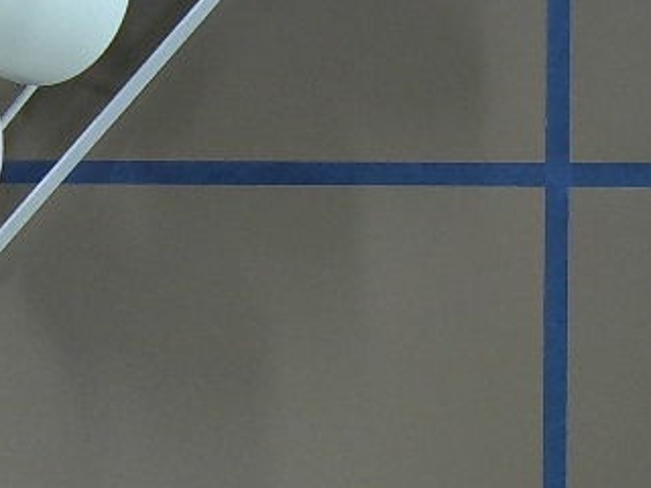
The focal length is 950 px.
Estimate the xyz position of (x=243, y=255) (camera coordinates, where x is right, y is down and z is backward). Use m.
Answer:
(-0.034, 0.005, -0.404)

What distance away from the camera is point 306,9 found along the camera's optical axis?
405 mm

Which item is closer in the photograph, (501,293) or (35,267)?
(501,293)

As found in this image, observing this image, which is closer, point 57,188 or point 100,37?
point 100,37

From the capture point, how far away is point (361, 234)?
0.398 metres

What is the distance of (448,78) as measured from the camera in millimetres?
396

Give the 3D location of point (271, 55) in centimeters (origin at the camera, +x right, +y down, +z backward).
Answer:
(-2.2, -7.9, -40.6)

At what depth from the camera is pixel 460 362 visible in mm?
391

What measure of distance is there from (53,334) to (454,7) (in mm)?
218

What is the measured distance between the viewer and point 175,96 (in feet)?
1.347

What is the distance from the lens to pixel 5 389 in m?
0.416

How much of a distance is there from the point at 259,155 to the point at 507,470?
0.553ft

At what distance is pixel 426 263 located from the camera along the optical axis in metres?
0.394

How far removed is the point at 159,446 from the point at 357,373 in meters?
0.089

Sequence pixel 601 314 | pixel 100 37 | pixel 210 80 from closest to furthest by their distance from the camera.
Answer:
pixel 100 37 < pixel 601 314 < pixel 210 80

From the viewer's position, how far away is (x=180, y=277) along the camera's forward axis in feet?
1.337

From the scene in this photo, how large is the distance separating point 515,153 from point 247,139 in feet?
0.371

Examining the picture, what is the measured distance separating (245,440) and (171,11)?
0.183 metres

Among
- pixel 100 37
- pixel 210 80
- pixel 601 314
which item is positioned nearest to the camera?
pixel 100 37

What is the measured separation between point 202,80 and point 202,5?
0.031 meters

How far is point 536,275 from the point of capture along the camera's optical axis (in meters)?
0.388

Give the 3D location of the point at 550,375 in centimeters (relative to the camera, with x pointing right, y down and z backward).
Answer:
(9.3, 5.5, -38.6)

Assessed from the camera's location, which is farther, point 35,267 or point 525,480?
point 35,267
